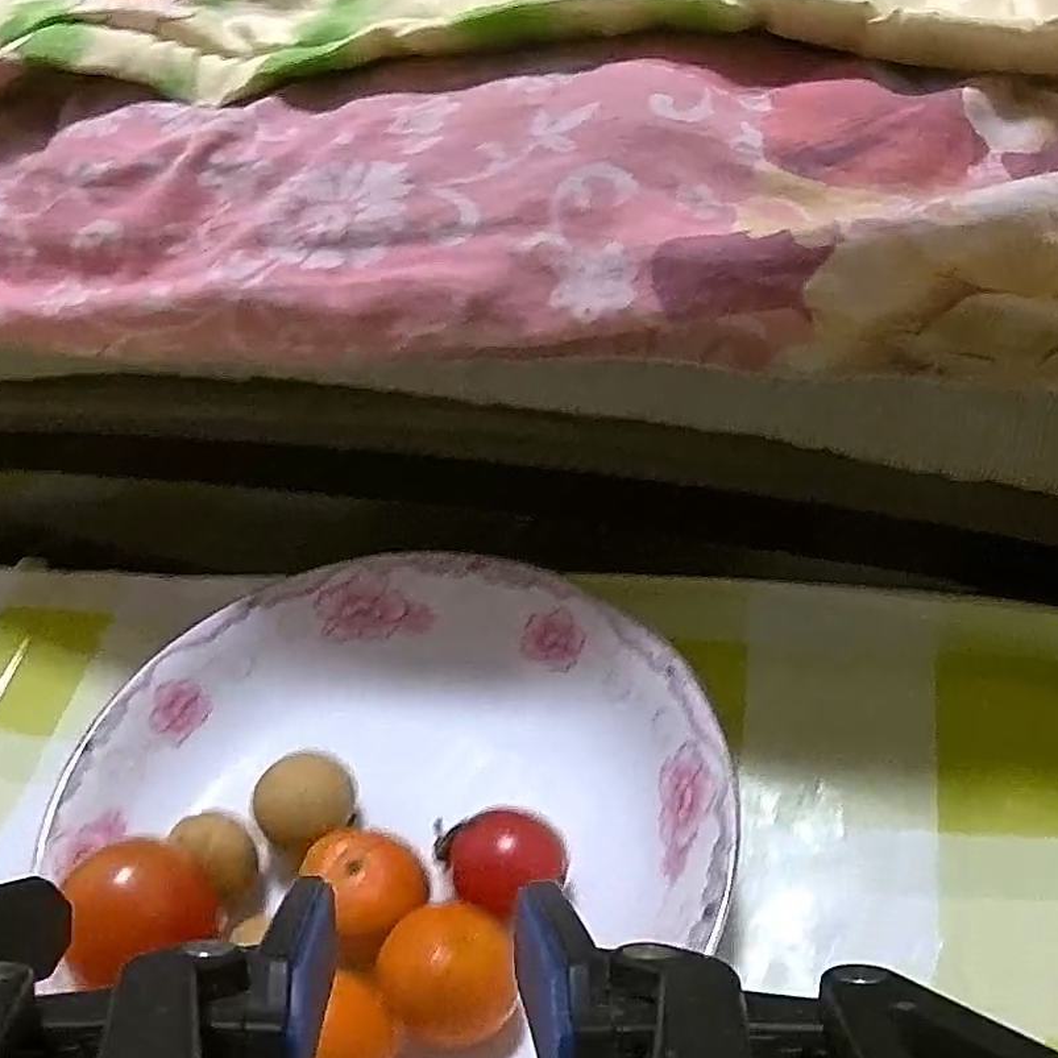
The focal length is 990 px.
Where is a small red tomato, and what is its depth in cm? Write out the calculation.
Location: (509, 858)
Edge pixels: (451, 886), (559, 832)
Apparent span = √((559 - 451)² + (886 - 832)²) = 121 px
Real span ≈ 2.8 cm
Distance = focal length · real span / apparent span = 990 · 2.8 / 121 = 22.9 cm
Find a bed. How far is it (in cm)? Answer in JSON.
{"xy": [544, 198], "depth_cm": 22.3}
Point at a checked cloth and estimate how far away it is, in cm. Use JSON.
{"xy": [1004, 816], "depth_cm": 22.5}
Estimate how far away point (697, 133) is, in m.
0.210
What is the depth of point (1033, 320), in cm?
18.1
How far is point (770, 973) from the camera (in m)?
0.220
